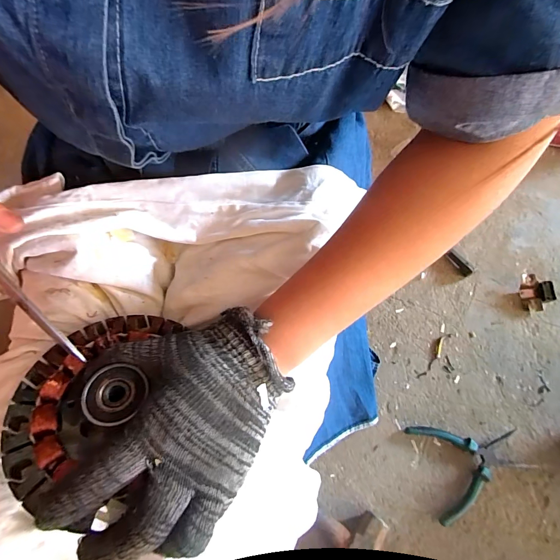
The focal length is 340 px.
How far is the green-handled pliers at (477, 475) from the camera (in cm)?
51.4
